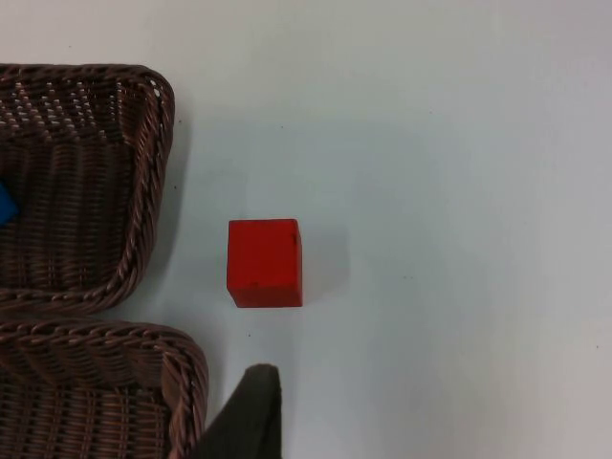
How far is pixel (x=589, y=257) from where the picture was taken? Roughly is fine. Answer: 43 centimetres
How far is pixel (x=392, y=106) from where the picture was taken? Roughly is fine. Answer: 50 centimetres
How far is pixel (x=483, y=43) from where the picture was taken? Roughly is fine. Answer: 52 centimetres
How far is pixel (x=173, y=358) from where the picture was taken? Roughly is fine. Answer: 35 centimetres
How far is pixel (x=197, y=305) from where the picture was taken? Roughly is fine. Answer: 43 centimetres
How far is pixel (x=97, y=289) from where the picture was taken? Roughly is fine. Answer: 37 centimetres
